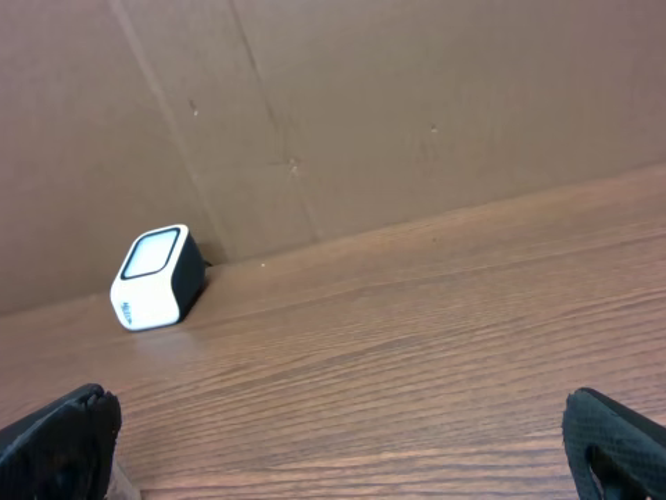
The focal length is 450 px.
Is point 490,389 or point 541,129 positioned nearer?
point 490,389

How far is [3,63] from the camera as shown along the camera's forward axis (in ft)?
1.998

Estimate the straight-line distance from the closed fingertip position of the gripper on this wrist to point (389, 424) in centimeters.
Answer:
25.1

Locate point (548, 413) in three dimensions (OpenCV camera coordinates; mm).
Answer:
(142, 107, 289)

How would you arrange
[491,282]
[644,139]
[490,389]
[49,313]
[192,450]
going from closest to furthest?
[490,389]
[192,450]
[491,282]
[644,139]
[49,313]

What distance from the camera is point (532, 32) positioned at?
500 mm

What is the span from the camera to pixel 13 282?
794 millimetres

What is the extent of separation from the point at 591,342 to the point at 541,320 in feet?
0.149

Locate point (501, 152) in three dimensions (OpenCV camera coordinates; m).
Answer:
(0.217, -0.126, 0.568)

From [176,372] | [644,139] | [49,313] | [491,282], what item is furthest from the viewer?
[49,313]

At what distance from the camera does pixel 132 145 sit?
2.091ft

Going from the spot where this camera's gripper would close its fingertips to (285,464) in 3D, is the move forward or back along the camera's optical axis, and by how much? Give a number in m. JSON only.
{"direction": "forward", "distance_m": 0.229}

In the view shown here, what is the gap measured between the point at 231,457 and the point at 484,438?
7.46 inches

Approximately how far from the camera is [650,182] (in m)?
0.512

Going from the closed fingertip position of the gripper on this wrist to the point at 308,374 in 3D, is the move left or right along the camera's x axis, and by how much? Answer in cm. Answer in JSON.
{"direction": "left", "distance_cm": 2.5}

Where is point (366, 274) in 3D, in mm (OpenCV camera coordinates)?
(41, 29, 532)

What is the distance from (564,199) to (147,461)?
526 millimetres

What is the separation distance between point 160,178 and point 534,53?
1.705 feet

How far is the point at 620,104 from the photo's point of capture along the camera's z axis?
0.521 meters

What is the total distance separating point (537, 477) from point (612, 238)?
11.21 inches

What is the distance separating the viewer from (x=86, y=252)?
739 mm

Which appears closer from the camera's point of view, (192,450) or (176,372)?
(192,450)

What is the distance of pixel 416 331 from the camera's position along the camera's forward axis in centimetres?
40.9

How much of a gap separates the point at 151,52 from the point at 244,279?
31.5 cm

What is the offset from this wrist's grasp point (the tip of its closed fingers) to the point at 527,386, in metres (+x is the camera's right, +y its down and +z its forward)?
(0.135, 0.063, 0.219)

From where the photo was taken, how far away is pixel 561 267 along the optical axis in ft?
1.388

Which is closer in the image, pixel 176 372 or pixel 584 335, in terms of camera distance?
pixel 584 335
